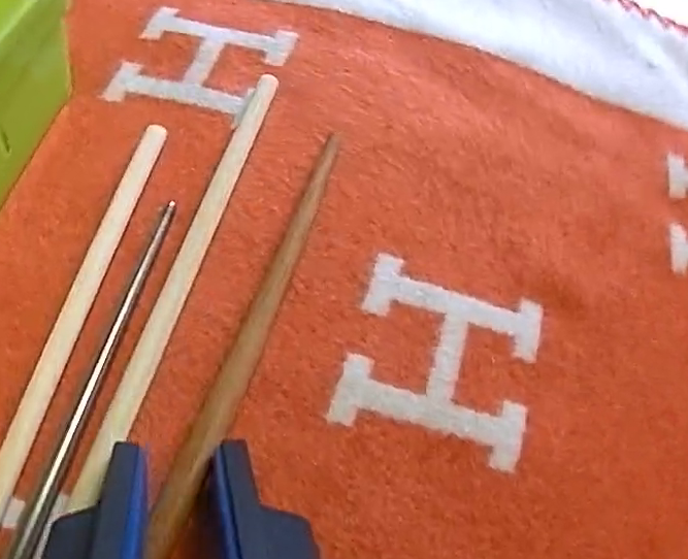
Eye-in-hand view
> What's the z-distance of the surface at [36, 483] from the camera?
4.5in.
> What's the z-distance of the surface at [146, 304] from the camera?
5.5in.
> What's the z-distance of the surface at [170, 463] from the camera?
4.9in.
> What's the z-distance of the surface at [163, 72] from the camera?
6.8in.
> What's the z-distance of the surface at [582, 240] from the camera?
6.7in.
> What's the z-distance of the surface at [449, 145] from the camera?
7.0in.
